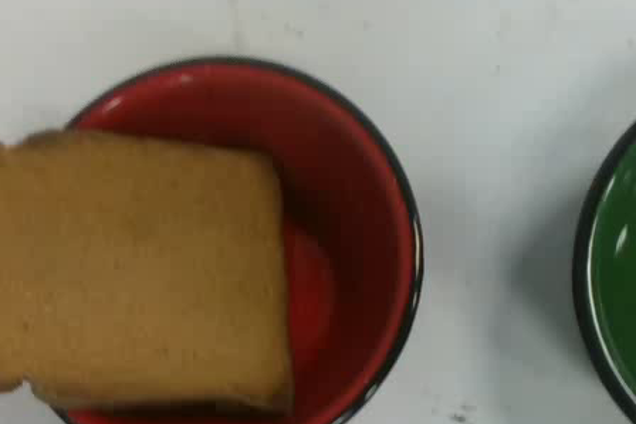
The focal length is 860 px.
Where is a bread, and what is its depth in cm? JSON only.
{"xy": [102, 268], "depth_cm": 30.3}
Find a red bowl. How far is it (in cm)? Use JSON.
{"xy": [352, 223], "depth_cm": 34.0}
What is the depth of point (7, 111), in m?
0.40
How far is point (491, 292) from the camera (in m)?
0.37
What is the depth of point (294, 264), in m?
0.37
